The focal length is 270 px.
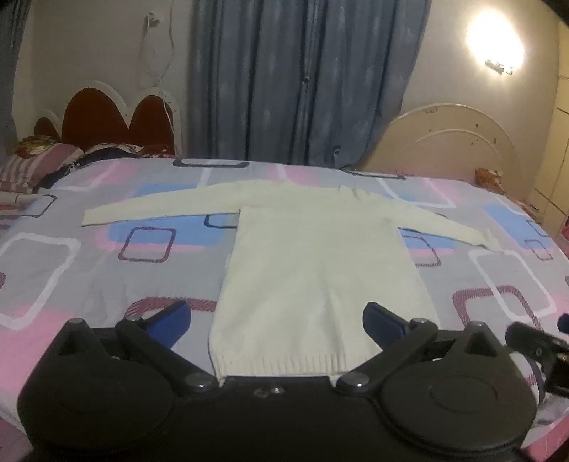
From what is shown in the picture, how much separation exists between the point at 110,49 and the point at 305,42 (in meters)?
1.30

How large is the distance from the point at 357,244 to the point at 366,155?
1275mm

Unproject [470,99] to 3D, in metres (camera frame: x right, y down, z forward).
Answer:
(1.440, -1.071, 1.387)

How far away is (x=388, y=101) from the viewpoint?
137.0 centimetres

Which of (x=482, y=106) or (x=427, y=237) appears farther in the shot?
(x=482, y=106)

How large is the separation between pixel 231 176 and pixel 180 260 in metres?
0.37

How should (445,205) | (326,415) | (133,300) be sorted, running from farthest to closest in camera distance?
1. (445,205)
2. (133,300)
3. (326,415)

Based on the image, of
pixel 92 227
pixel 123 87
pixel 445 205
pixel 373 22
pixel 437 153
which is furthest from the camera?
pixel 437 153

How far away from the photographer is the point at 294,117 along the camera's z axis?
1524mm

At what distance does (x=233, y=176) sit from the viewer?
742 mm

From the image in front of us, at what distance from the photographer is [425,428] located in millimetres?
39

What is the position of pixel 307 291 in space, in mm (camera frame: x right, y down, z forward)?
(45, 79, 412)

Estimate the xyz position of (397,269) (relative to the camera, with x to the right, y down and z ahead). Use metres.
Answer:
(0.226, 0.054, 0.474)

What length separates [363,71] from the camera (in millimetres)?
1306

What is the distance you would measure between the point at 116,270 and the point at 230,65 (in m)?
1.37

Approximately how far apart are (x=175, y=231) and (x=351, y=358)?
1.314 feet

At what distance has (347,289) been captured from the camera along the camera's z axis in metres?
0.42

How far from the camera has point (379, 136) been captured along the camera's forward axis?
4.966ft

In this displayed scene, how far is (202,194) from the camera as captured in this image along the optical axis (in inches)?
25.19

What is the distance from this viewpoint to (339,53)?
124.4 cm

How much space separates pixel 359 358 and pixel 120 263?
419mm

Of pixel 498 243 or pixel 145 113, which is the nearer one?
pixel 498 243

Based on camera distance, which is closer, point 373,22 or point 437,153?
point 373,22
